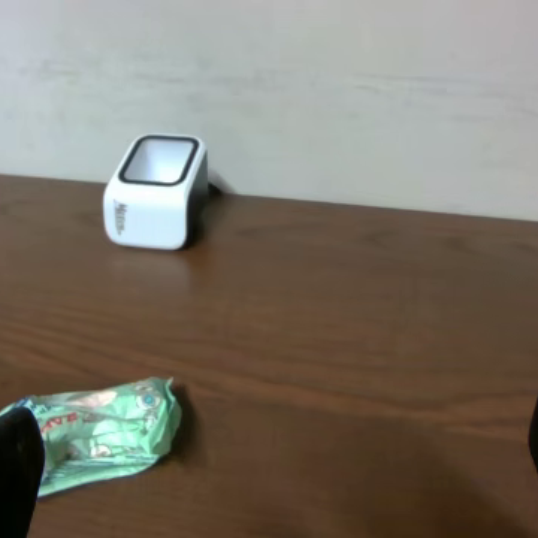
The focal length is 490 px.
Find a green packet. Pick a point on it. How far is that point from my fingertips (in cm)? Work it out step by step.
Where the fingertips would meet: pixel (274, 445), depth ≈ 9.5 cm
Green packet: pixel (108, 428), depth ≈ 25.6 cm
Forward = object depth - fingertip depth = 25.6 - 9.5 = 16.1 cm
Right of the fingertips ≈ -8.8 cm
Down from the fingertips ≈ 5.0 cm
Distance = √(forward² + right² + down²) = √(16.1² + (-8.8)² + 5.0²) = 19.0 cm
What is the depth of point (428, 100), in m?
0.54
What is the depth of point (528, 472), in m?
0.28
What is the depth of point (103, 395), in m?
0.28
